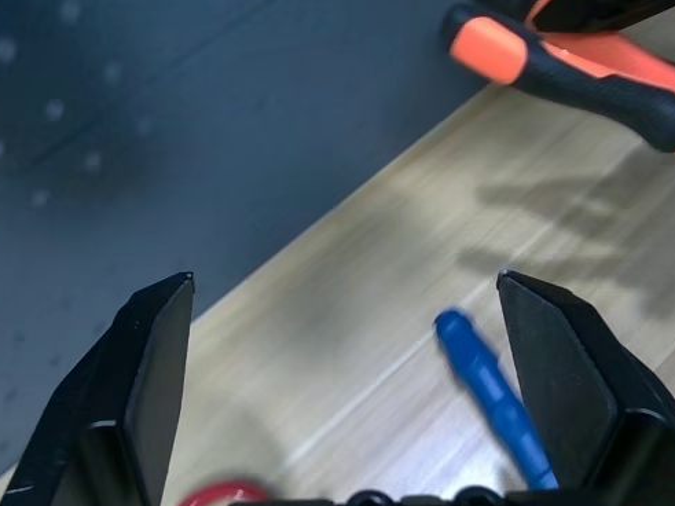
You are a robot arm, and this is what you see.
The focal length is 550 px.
1. Need the farther of point 521,344 and point 502,30 from the camera.
A) point 521,344
B) point 502,30
B
2. Please tell me the depth of point 652,271 as seen from the camera.
A) 16.1 centimeters
B) 28.2 centimeters
B
3. Of point 252,312 and point 545,0, which one is farther from the camera?
A) point 545,0
B) point 252,312
B
4. does point 330,413 sit further than 21 centimeters away from the lens
A) No
B) Yes
B
5. What's the camera depth reading for point 44,374?
A) 26.1 centimeters
B) 3.0 centimeters
C) 6.1 centimeters
D) 12.6 centimeters
A
6. Give the 3D distance separating point 652,271 and point 252,312.
A) 10.6 centimeters
B) 7.3 centimeters
C) 22.0 centimeters
D) 15.2 centimeters
C
7. how far away is point 44,374 from point 521,344
A) 51.8 centimeters
B) 5.0 centimeters
C) 11.0 centimeters
D) 23.8 centimeters
D
